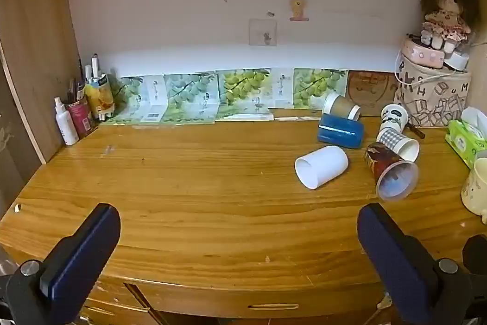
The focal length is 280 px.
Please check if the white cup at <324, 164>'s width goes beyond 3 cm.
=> yes
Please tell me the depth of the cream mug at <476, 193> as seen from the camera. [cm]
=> 38.3
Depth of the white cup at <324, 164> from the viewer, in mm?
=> 501
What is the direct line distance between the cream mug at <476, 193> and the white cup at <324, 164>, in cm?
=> 32.1
